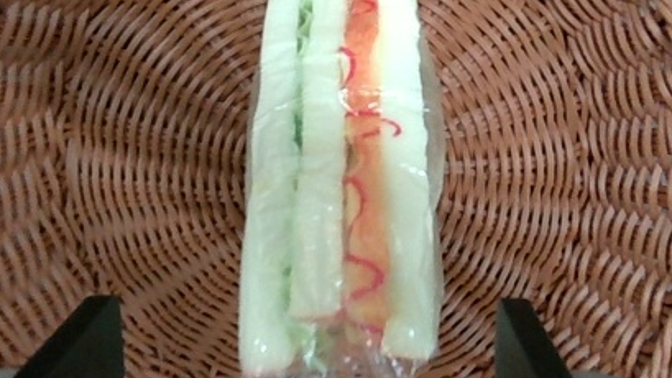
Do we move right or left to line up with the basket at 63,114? left
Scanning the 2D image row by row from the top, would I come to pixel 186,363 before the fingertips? no
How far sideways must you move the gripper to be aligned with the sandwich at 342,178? right: 0.7 centimeters
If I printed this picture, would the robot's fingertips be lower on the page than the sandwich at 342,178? yes
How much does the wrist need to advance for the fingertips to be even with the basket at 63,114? roughly 10.3 centimeters
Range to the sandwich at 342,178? roughly 16.1 centimeters
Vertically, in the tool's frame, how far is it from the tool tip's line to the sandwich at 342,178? up: 3.3 centimeters
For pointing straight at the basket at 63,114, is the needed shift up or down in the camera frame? up
